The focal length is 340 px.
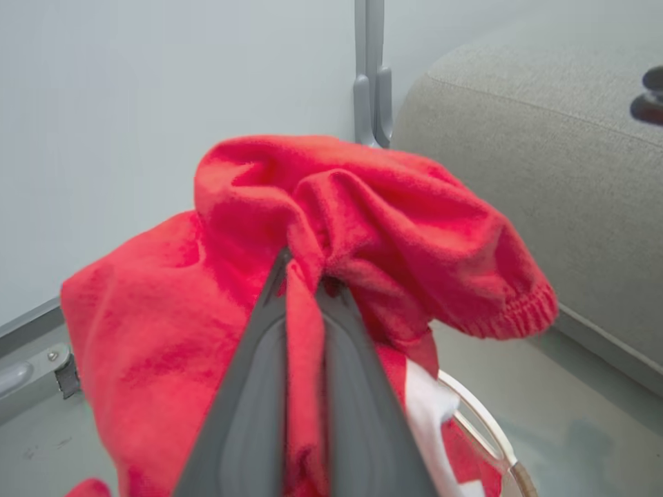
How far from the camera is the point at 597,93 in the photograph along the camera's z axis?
1.202 ft

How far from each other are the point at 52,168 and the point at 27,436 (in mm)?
416

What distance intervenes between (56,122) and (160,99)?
148 millimetres

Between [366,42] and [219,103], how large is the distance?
0.352 metres

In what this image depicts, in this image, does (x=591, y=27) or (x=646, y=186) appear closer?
(x=646, y=186)

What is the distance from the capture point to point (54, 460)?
445 millimetres

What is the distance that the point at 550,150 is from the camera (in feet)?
1.255

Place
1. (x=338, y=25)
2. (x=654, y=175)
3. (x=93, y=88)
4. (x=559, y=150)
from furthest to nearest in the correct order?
(x=338, y=25) > (x=93, y=88) > (x=559, y=150) > (x=654, y=175)

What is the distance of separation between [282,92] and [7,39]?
1.365 ft

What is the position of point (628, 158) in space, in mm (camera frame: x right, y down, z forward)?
(285, -87, 341)

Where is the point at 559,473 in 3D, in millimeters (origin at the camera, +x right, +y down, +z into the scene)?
(277, 276, 434)

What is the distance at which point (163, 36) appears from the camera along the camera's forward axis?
0.446 metres

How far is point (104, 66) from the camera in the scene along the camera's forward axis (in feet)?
1.373

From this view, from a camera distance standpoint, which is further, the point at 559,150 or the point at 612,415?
the point at 612,415

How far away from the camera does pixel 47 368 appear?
466 mm

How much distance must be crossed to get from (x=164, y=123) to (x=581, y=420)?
0.739m

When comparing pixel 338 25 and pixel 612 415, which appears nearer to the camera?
pixel 612 415

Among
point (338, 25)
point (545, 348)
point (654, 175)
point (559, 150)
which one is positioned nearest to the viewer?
point (654, 175)

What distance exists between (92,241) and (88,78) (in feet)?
0.874

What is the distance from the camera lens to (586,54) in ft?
1.327

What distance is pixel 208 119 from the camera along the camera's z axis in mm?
559

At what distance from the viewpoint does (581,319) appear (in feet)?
1.461

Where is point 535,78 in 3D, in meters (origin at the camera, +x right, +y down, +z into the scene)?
(0.237, -0.198, 0.403)
